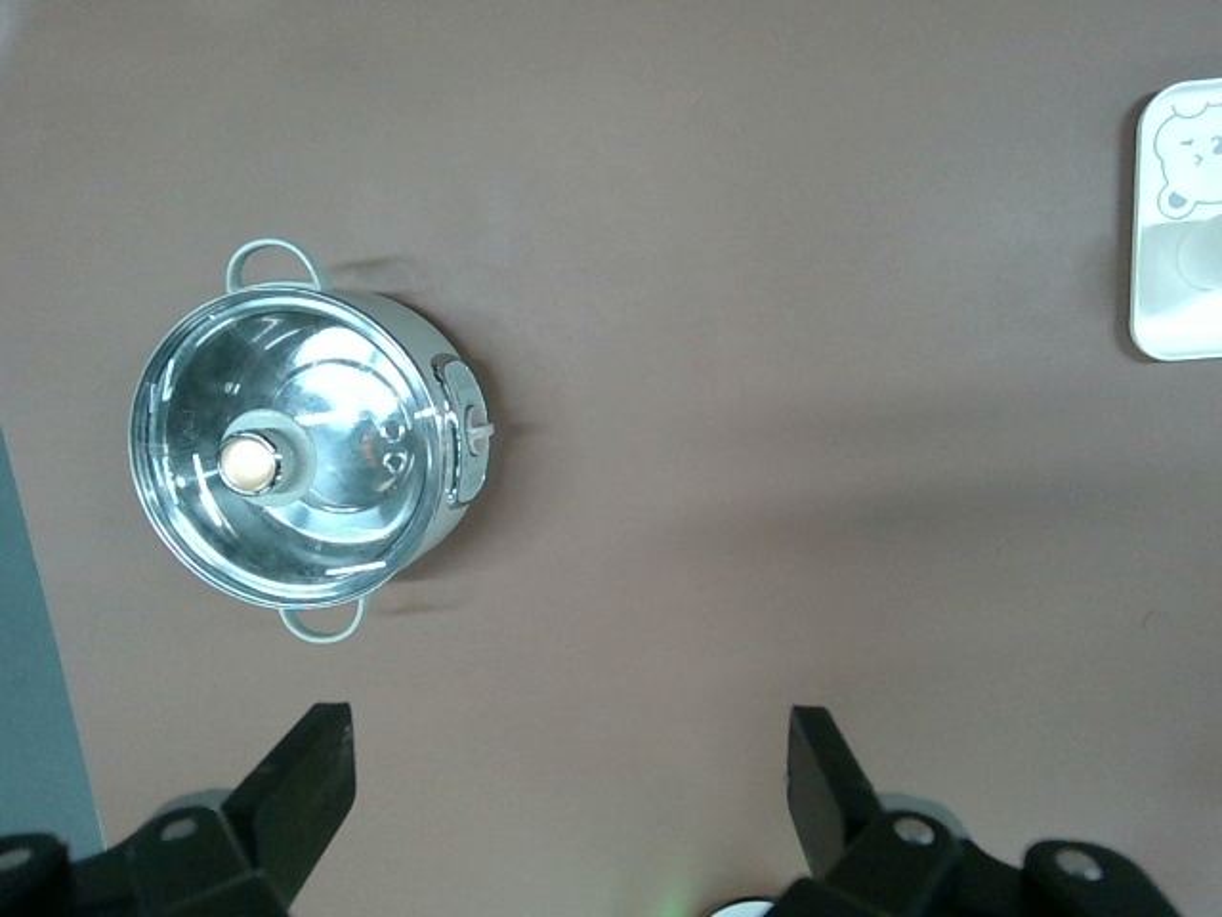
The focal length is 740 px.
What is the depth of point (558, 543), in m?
0.687
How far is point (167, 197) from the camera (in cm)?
65.6
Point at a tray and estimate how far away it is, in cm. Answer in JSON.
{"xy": [1175, 230], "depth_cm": 61.4}
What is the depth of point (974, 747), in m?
0.696
